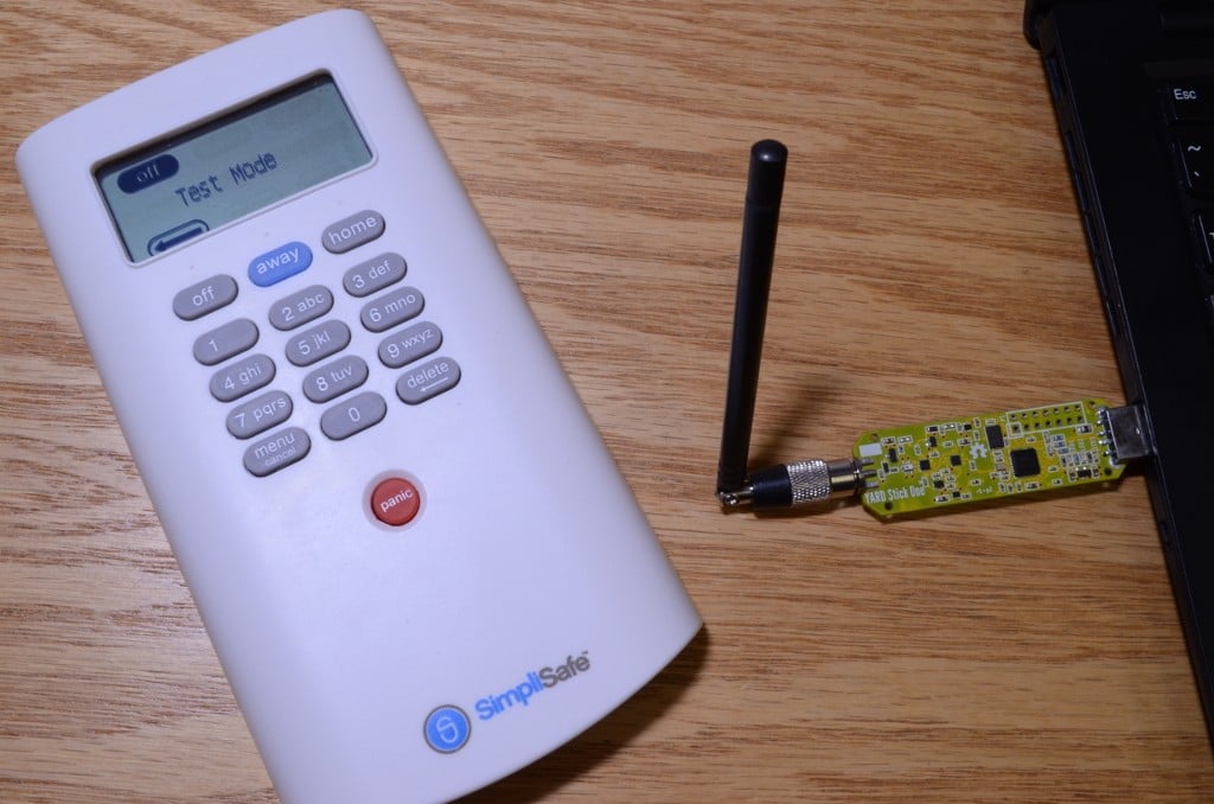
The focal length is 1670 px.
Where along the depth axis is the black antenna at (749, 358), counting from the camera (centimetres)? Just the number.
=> 35.6
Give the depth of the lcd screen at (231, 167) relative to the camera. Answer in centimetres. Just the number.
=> 39.5
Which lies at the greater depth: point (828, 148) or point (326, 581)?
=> point (828, 148)
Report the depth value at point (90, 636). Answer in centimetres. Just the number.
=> 38.4
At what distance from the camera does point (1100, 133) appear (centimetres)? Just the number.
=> 41.2
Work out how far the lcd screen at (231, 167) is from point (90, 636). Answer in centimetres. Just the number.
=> 11.4
